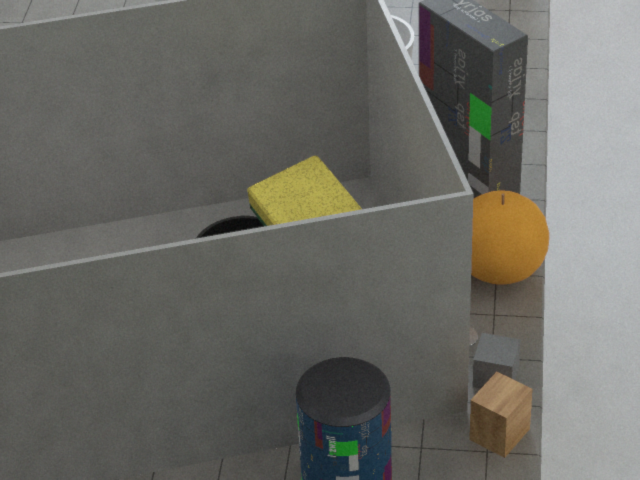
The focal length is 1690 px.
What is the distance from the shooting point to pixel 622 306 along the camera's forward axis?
2610 millimetres

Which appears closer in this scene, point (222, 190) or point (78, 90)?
point (78, 90)

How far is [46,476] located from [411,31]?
53.2 cm

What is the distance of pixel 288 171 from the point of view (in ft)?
4.435

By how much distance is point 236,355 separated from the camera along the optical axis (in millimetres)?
1221

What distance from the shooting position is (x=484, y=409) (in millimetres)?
1260

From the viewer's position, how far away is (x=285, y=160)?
1498mm

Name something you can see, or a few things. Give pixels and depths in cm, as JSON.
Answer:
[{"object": "box", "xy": [476, 88], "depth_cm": 139.8}]

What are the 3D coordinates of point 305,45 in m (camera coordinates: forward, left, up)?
(1.423, 0.012, 0.164)

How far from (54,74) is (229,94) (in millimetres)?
151

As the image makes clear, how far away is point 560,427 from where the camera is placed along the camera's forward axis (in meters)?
2.427

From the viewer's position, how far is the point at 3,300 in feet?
3.736

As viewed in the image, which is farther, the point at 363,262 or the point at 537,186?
the point at 537,186

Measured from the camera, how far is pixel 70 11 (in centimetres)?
176.0

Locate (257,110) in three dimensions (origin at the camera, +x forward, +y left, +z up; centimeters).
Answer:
(145.5, 5.4, 11.2)

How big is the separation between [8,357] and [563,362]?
58.03 inches

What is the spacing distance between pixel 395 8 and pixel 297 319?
0.614 m
